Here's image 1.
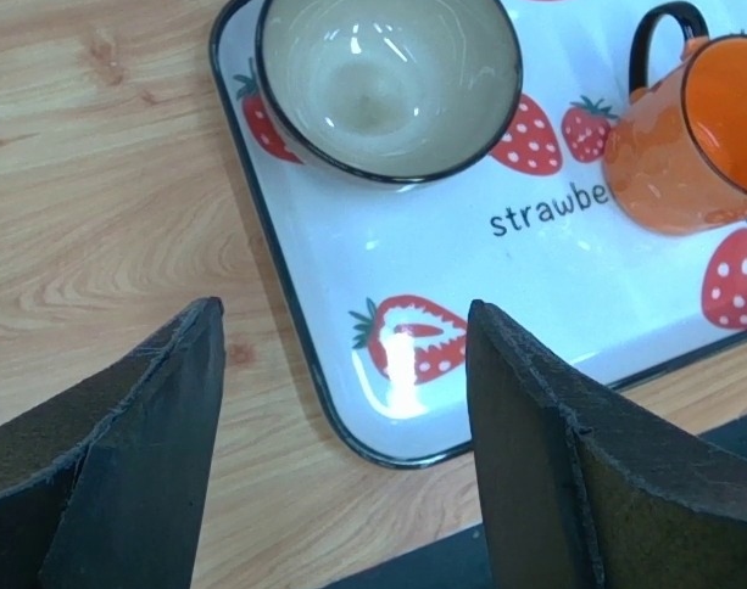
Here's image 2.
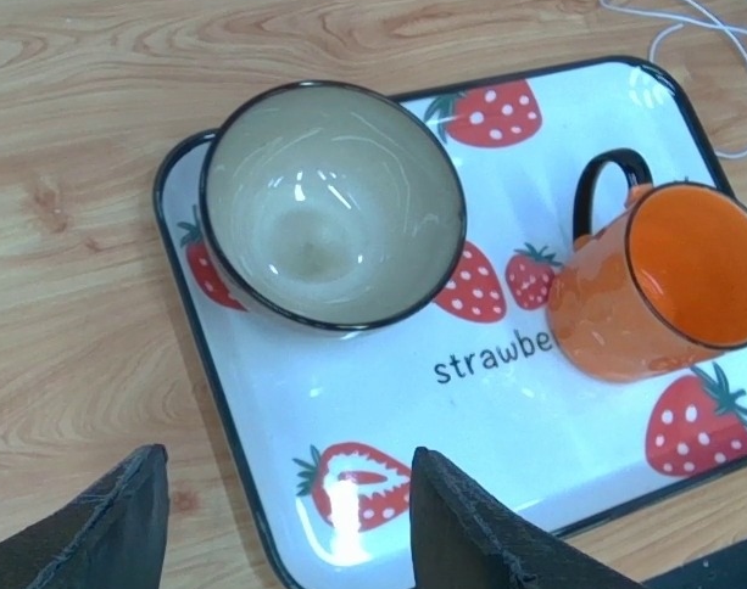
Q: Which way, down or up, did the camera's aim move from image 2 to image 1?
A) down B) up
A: A
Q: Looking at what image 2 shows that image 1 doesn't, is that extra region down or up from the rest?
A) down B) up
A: B
